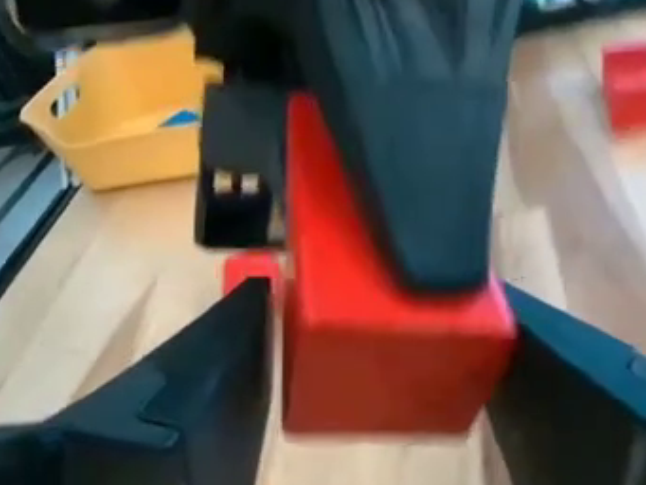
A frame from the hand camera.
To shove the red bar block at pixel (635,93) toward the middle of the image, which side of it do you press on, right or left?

Right

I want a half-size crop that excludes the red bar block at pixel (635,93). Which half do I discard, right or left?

Right

